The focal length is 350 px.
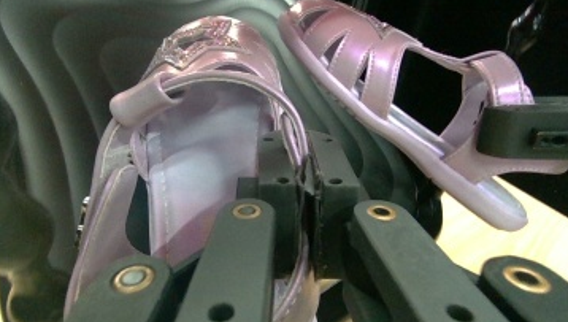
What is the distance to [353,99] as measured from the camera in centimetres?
17.8

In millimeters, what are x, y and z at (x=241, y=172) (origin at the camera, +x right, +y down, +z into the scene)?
(-17, 4, 135)

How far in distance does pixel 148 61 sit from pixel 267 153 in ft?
0.508

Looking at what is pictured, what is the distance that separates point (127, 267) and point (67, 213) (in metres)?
0.127

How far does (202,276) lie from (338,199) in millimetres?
41

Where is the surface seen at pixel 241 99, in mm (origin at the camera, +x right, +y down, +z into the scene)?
(-16, -24, 133)

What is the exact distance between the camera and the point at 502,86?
0.162 metres

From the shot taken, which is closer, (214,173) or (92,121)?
(214,173)

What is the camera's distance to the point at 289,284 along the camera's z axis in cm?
9.1

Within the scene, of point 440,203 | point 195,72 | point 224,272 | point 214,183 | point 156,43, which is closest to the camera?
point 224,272

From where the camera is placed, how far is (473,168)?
0.177m

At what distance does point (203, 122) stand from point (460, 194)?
13.9 centimetres

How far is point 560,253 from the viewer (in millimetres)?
399

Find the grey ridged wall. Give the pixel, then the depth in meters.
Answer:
(32,70), 0.188 meters

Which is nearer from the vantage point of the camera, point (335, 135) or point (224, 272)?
point (224, 272)

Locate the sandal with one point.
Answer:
[199,134]

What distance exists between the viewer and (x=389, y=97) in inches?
6.88

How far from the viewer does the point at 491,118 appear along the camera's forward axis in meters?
0.159

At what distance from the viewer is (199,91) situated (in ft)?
0.418
